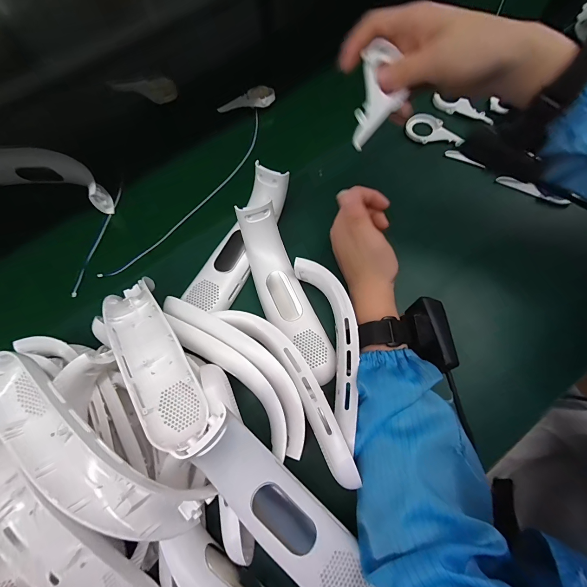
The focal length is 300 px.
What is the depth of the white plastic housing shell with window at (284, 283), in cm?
31.6
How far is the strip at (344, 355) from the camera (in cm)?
29.6
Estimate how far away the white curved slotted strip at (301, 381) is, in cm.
27.7
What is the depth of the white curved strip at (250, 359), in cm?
28.6
